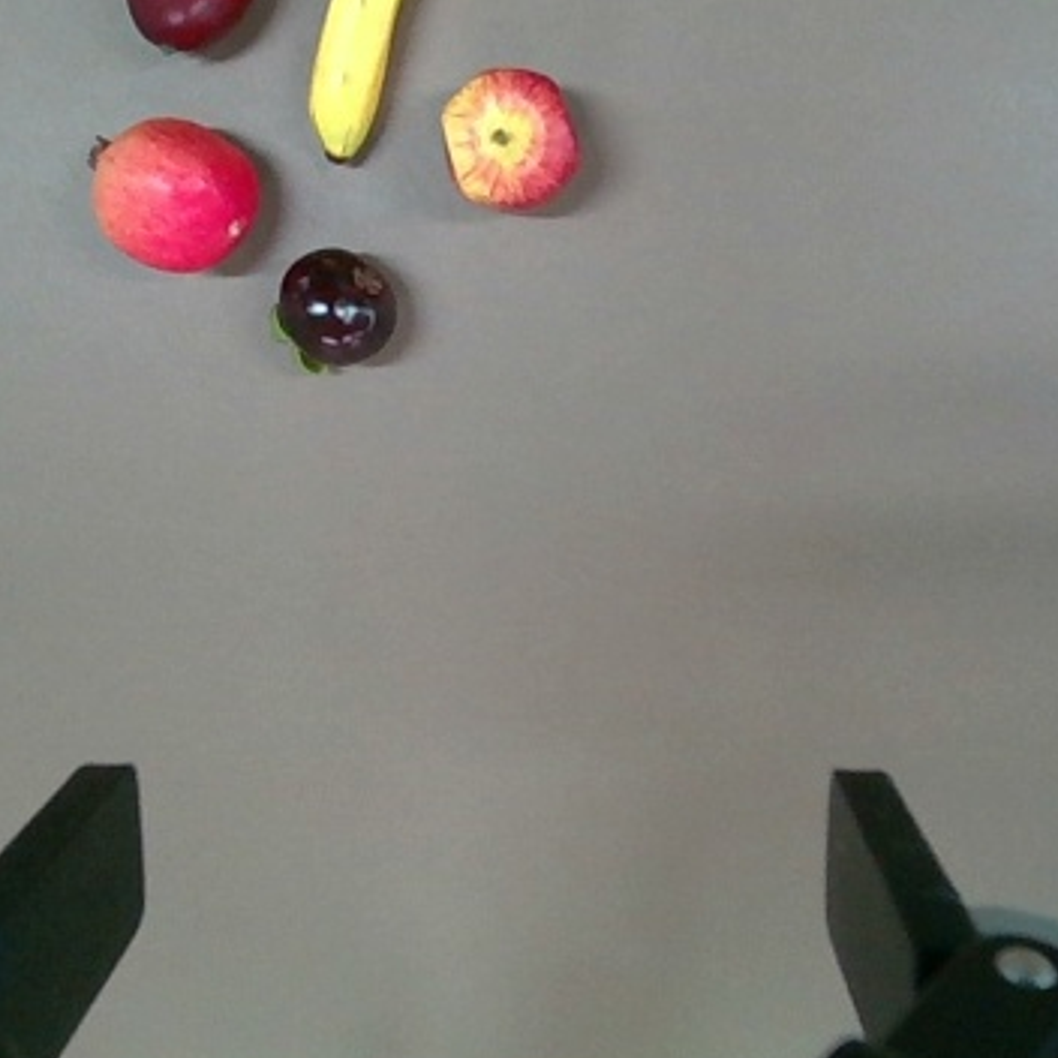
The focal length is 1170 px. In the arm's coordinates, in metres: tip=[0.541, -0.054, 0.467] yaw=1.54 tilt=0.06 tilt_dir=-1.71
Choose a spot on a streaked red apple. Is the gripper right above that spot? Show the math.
Streaked red apple: at (509, 139)
Where the gripper would land: (588, 431)
Offset right in the image ≈ -0.033 m
Offset up in the image ≈ 0.148 m
Image right, in the arm's axes = (cos(yaw), sin(yaw)) = (cos(1.54), sin(1.54)) = (0.031, 1.000)
Image up, in the arm's axes = (-sin(yaw), cos(yaw)) = (-1.000, 0.031)
Move = offset right * image right + offset up * image up = -0.033 * (0.031, 1.000) + 0.148 * (-1.000, 0.031) = (-0.149, -0.028) m
Goal = tip + move = (0.541, -0.054) + (-0.149, -0.028) = (0.392, -0.082) m
Length of the move = sqrt((-0.149)^2 + (-0.028)^2) = 0.152 m
Lined up (within 0.02 m)? 0.152 >= 0.02, so no
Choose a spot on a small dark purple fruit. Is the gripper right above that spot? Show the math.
Small dark purple fruit: at (335, 308)
Where the gripper would land: (588, 431)
Offset right in the image ≈ -0.123 m
Offset up in the image ≈ 0.070 m
Image right, in the arm's axes = (cos(yaw), sin(yaw)) = (cos(1.54), sin(1.54)) = (0.031, 1.000)
Image up, in the arm's axes = (-sin(yaw), cos(yaw)) = (-1.000, 0.031)
Move = offset right * image right + offset up * image up = -0.123 * (0.031, 1.000) + 0.070 * (-1.000, 0.031) = (-0.074, -0.121) m
Goal = tip + move = (0.541, -0.054) + (-0.074, -0.121) = (0.467, -0.175) m
Length of the move = sqrt((-0.074)^2 + (-0.121)^2) = 0.142 m
Lined up (within 0.02 m)? 0.142 >= 0.02, so no
